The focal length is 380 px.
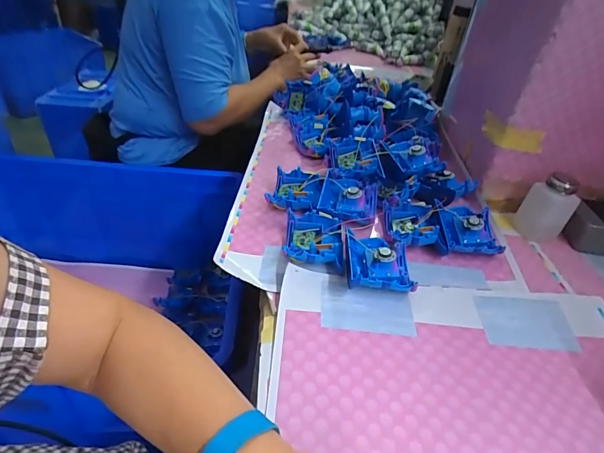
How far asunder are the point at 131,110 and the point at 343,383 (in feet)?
2.65

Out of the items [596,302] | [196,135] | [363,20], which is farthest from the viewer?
[363,20]

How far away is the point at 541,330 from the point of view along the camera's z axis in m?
0.44

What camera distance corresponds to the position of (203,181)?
0.84 m

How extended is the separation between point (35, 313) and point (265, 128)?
636mm

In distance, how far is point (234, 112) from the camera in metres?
0.90

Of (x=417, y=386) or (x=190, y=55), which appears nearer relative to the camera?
(x=417, y=386)

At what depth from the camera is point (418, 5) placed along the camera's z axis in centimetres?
163.4

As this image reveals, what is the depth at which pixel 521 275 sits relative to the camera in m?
0.51

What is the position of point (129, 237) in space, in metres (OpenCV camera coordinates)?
(-0.436, 0.029, 0.963)

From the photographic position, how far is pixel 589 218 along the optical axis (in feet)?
1.78

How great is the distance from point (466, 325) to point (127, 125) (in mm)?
849

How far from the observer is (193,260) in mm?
974

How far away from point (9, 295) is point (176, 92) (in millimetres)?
691

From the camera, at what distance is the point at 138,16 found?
75.4cm

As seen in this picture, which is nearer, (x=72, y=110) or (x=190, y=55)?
(x=190, y=55)

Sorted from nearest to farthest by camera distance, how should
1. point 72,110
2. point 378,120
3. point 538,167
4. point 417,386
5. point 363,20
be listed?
point 417,386 < point 538,167 < point 378,120 < point 72,110 < point 363,20

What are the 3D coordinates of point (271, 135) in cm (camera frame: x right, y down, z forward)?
(-6.3, -19.0, 78.6)

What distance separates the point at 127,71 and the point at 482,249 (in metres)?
0.83

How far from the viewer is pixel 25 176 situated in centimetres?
86.9

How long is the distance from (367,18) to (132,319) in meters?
1.67

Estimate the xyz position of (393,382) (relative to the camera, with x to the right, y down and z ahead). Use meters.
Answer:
(0.092, 0.156, 0.374)

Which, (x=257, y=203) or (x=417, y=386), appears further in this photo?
(x=257, y=203)
